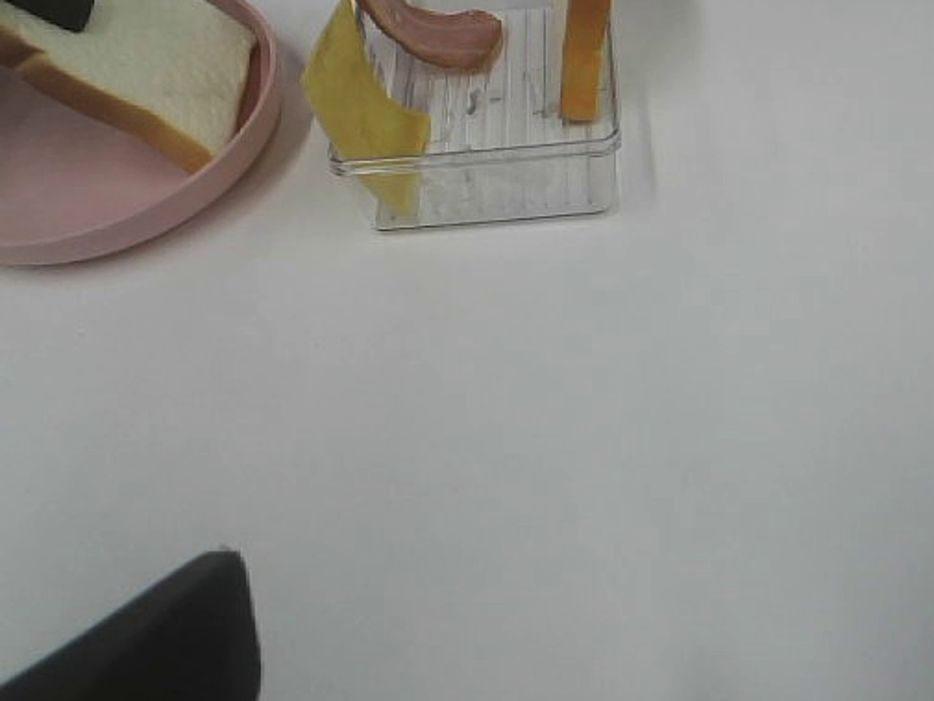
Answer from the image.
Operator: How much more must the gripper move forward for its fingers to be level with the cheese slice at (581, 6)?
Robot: Still 360 millimeters.
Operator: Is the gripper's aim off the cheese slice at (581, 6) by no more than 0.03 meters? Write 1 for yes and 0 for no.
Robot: 0
